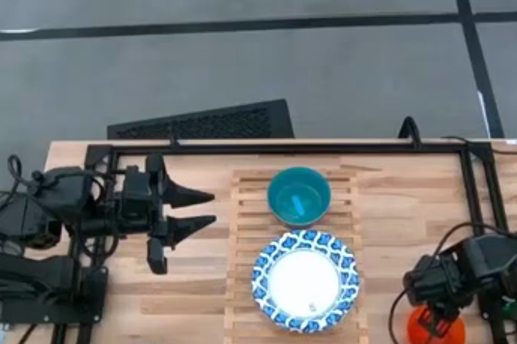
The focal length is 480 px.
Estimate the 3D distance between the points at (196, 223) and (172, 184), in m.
0.07
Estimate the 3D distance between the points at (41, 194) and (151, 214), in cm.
15.1
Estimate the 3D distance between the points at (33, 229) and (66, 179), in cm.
10.6
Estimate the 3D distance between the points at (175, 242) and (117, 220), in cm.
8.8
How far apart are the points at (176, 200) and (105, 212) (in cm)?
10.5
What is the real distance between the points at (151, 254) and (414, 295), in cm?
43.6
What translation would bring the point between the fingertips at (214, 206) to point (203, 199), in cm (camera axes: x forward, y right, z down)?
0.8, -1.7, -1.2
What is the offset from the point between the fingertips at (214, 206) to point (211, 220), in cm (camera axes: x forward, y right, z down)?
-1.1, -0.3, 2.0
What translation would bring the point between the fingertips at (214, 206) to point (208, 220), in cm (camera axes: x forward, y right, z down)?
-1.5, -0.7, 2.0
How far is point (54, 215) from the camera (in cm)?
65.6
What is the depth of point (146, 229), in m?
0.70
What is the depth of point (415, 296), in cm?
79.6
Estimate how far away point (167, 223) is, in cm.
67.4
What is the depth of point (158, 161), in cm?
72.5
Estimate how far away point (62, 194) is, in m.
0.61
